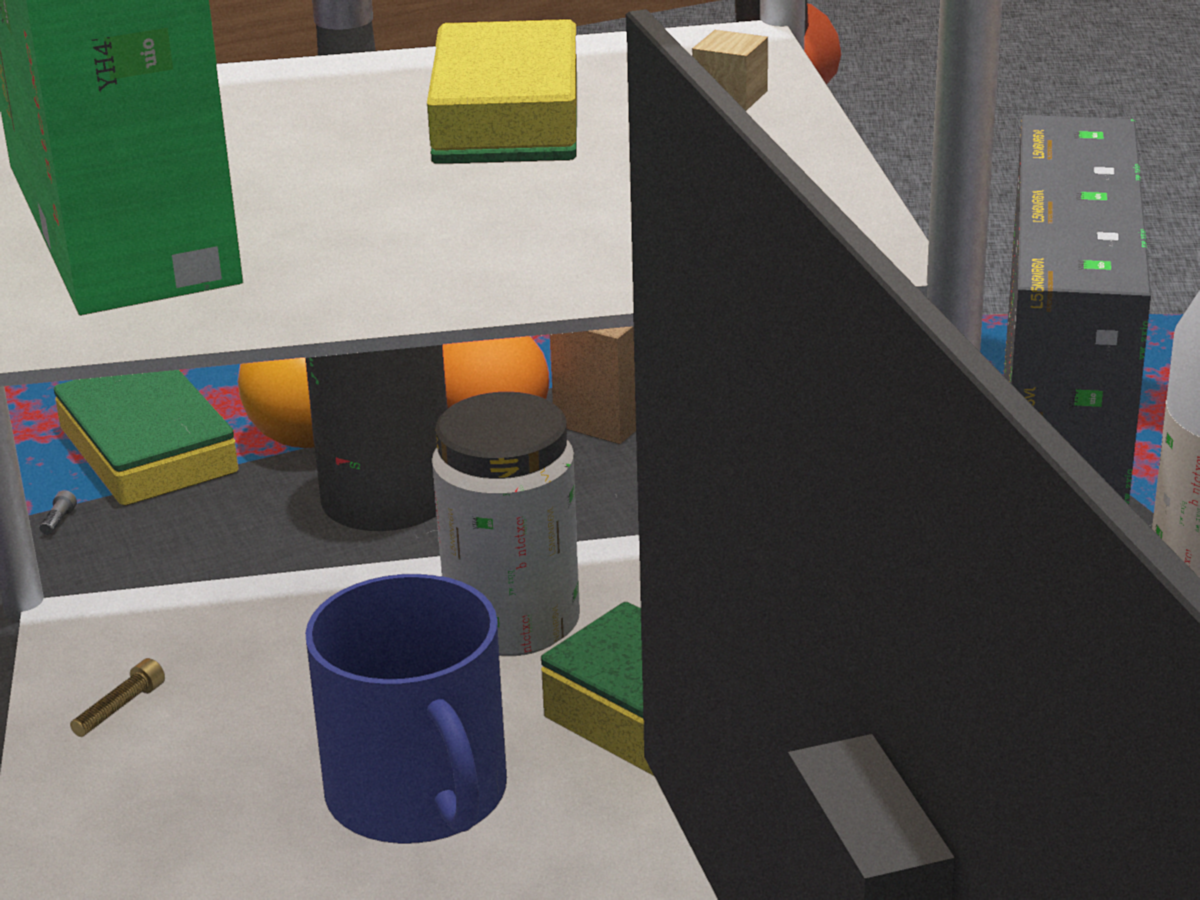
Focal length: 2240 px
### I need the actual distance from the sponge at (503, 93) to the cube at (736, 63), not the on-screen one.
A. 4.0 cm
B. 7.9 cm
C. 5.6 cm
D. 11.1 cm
D

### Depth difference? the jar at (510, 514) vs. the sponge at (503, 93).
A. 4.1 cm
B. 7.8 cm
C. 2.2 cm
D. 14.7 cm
D

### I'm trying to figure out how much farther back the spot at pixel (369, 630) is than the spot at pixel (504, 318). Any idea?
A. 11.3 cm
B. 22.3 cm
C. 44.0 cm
B

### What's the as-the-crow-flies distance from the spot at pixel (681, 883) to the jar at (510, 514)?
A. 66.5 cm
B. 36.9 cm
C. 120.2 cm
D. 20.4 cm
D

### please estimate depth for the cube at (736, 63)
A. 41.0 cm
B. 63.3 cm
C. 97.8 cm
C

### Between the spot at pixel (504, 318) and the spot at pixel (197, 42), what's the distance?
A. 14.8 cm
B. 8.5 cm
A

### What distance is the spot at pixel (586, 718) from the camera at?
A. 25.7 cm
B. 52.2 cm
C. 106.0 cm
C

